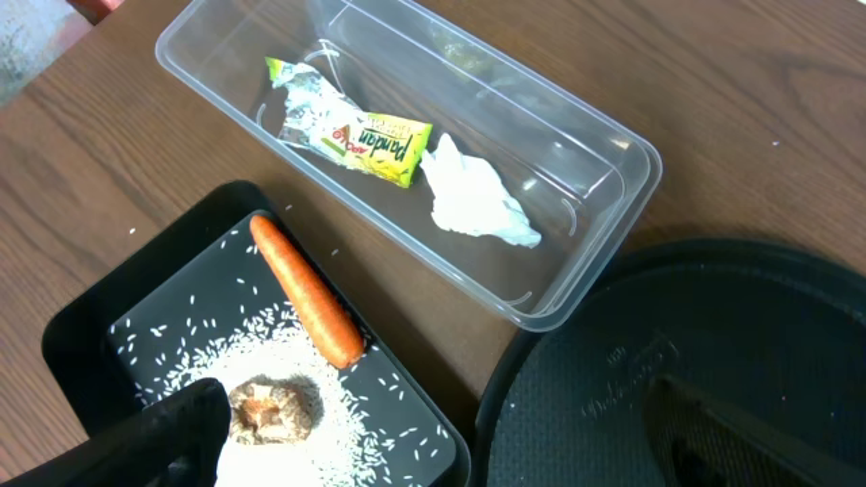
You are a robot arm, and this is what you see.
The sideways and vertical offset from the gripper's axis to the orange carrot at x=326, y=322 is 76 millimetres left and 112 millimetres down.
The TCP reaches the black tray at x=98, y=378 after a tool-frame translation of 251 millimetres left, 160 millimetres down and 175 millimetres forward.
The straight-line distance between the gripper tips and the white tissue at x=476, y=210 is 226 millimetres.
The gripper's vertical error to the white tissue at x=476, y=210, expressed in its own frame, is 44 millimetres down.
